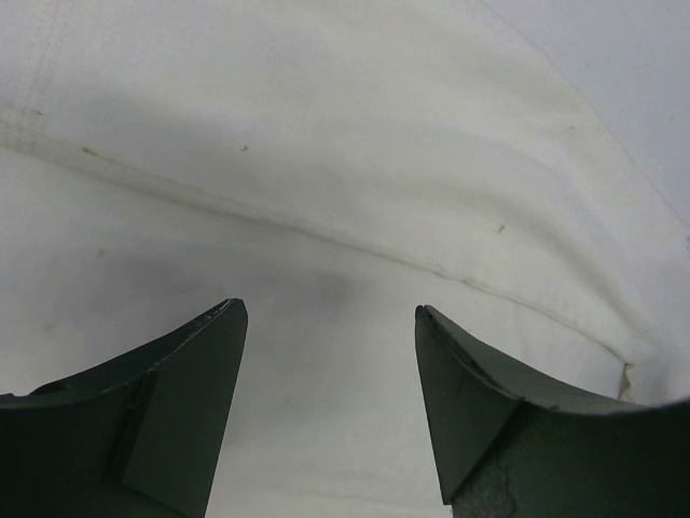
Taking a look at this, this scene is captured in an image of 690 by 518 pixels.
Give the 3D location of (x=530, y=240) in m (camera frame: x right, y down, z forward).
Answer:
(0.110, -0.014, 0.246)

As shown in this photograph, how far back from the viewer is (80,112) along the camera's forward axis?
0.136 m

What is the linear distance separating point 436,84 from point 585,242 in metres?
0.152

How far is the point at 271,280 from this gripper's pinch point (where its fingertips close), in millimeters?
40

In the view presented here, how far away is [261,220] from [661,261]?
12.27 inches

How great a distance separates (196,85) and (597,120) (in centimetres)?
23.0

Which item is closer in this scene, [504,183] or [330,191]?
[330,191]

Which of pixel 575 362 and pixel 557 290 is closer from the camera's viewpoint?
pixel 557 290

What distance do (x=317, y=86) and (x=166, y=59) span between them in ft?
0.186

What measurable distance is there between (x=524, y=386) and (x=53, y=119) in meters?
0.154

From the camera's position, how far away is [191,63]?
0.148 m

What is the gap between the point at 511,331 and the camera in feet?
0.834

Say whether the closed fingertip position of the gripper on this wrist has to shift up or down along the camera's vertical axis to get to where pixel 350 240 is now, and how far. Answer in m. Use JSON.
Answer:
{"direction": "up", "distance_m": 0.028}

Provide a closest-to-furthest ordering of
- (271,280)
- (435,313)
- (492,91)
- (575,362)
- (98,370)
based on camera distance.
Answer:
(98,370)
(435,313)
(271,280)
(492,91)
(575,362)

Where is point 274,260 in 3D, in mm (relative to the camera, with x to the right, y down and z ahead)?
(-29, -1, 177)

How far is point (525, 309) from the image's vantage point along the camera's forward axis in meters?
0.256

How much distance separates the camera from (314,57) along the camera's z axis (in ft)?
0.550

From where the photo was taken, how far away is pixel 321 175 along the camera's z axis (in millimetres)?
179

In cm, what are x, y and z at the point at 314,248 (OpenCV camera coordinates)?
(-1.2, -0.7, 18.4)

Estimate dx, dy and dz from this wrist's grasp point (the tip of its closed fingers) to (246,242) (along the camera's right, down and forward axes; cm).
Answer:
(-3.4, -2.6, 2.1)

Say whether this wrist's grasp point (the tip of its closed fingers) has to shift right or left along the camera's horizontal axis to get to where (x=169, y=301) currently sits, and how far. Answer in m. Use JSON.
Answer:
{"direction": "left", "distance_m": 0.061}

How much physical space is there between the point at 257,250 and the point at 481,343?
0.100 meters

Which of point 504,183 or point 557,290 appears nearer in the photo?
point 504,183

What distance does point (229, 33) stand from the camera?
152 mm

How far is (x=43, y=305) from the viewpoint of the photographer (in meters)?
0.143

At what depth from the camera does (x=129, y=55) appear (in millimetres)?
140

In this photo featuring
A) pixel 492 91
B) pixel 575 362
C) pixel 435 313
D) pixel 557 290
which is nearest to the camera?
pixel 435 313
